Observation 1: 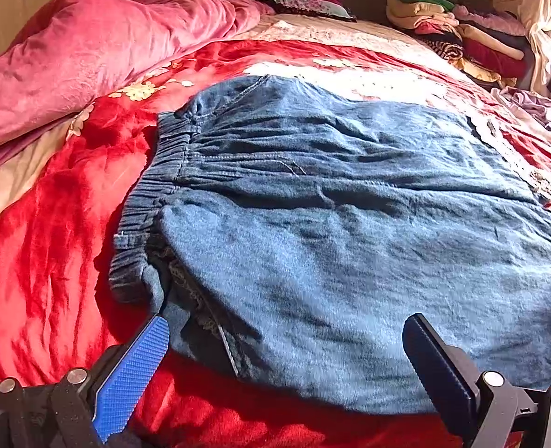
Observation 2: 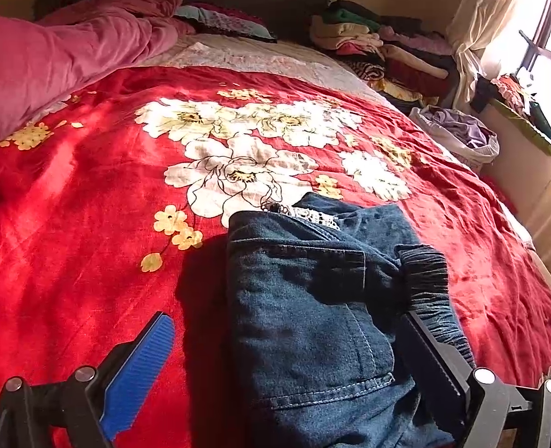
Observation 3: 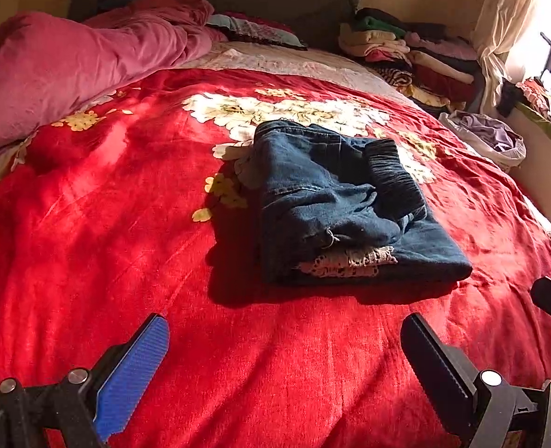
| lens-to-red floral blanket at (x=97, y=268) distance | 173 mm |
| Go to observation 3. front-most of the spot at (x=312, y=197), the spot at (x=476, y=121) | The spot at (x=312, y=197) |
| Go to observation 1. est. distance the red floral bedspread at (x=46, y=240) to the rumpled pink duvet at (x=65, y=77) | 264 mm |
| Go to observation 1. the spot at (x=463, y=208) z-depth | 211 mm |
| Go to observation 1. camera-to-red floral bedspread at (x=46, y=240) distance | 181 mm |
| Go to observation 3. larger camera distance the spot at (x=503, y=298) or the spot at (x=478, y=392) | The spot at (x=503, y=298) |
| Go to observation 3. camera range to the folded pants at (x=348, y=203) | 202 mm |
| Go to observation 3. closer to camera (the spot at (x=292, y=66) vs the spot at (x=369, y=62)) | The spot at (x=292, y=66) |
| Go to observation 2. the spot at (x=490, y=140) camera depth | 1269 mm |
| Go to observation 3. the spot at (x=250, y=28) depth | 1377 mm |
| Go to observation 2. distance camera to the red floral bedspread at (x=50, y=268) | 162 mm |
